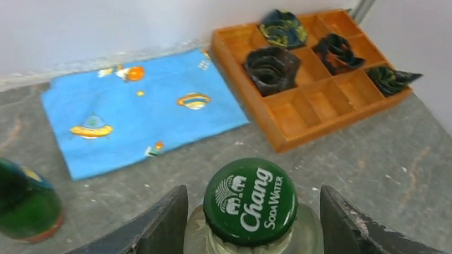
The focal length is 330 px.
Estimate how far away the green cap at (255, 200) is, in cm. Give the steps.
Real span ≈ 3.6 cm
Edges: (205, 214), (294, 190)
Span in pixels = √((294 − 205)² + (214 − 190)²) = 92 px
Depth = focal length × real span / span in pixels = 330 × 3.6 / 92 = 12.9 cm
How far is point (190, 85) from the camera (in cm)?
57.0
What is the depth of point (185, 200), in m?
0.130
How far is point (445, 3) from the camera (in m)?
0.685
